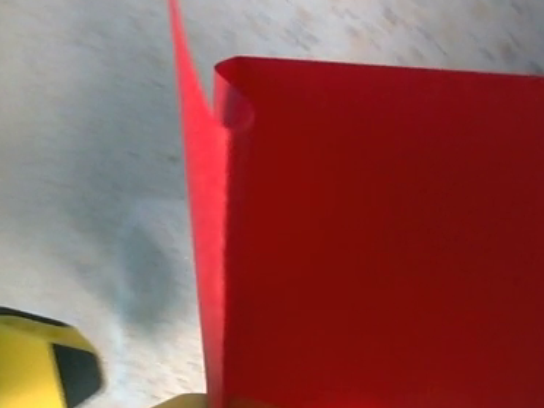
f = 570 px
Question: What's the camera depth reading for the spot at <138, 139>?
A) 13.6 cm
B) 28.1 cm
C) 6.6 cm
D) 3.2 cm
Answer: B)

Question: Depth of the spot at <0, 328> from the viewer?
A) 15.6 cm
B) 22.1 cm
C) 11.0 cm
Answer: B)

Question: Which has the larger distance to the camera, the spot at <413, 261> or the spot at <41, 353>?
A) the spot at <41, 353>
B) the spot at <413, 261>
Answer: A)

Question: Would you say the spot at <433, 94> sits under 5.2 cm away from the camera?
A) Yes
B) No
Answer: B)

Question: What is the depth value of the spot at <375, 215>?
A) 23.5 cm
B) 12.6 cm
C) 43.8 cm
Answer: B)

